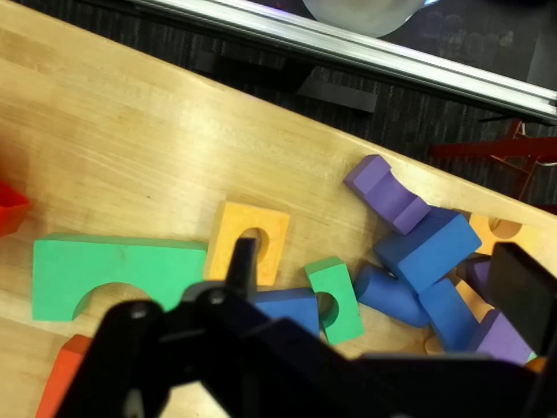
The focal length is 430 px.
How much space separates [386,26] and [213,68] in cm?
104.7

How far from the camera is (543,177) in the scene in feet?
5.139

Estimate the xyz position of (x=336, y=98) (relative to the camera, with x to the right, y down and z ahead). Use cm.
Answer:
(21.3, -40.4, 155.4)

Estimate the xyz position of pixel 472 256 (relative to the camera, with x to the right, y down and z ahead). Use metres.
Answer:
(0.217, 0.053, 0.466)

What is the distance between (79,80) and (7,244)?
0.175 m

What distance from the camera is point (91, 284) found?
0.405 metres

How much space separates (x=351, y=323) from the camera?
420mm

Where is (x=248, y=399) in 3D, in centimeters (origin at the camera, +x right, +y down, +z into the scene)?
(-0.7, 4.3, 9.6)

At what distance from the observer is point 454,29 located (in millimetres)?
486

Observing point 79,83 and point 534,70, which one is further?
point 534,70

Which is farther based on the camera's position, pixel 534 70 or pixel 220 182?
pixel 534 70

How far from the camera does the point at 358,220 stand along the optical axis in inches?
17.81

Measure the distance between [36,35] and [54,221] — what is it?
0.179m

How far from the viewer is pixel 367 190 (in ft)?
1.337

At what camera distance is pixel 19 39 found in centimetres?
41.5

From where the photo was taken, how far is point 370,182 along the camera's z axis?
408 millimetres

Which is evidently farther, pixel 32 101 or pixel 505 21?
pixel 505 21

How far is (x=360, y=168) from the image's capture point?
1.377ft

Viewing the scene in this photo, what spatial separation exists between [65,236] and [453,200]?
39.7cm

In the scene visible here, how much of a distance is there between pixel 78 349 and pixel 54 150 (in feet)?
0.634

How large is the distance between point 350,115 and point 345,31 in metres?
1.161
